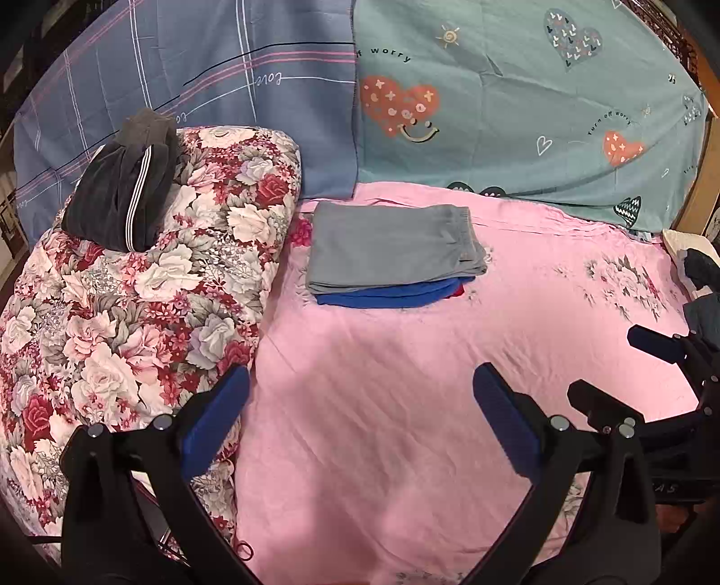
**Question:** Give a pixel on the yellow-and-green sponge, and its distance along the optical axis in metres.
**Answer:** no yellow-and-green sponge visible

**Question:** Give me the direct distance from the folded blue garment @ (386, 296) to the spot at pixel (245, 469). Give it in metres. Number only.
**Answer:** 0.295

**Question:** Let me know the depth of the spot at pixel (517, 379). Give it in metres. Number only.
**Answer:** 0.324

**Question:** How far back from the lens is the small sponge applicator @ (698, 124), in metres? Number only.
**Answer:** can't see any small sponge applicator

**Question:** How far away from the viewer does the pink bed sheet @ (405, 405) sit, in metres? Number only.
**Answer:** 0.312

